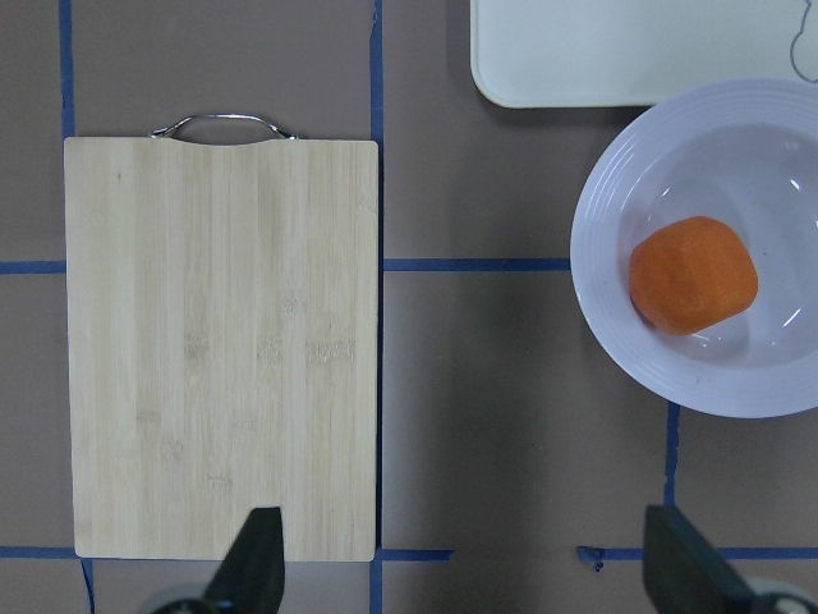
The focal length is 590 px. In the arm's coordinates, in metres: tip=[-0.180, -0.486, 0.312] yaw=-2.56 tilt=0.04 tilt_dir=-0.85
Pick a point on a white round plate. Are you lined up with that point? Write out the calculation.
White round plate: at (725, 152)
Spot straight below the gripper: (430, 353)
Error right in the picture ~ 0.218 m
Error up in the picture ~ 0.151 m
Picture right, in the arm's axes = (cos(yaw), sin(yaw)) = (cos(-2.56), sin(-2.56)) = (-0.836, -0.549)
Picture up, in the arm's axes = (-sin(yaw), cos(yaw)) = (0.549, -0.836)
Move = error right * picture right + error up * picture up = 0.218 * (-0.836, -0.549) + 0.151 * (0.549, -0.836) = (-0.099, -0.246) m
New position = tip + move = (-0.180, -0.486) + (-0.099, -0.246) = (-0.279, -0.732) m
Length of the move = sqrt((-0.099)**2 + (-0.246)**2) = 0.265 m
Lined up (within 0.02 m)? 0.265 >= 0.02, so no
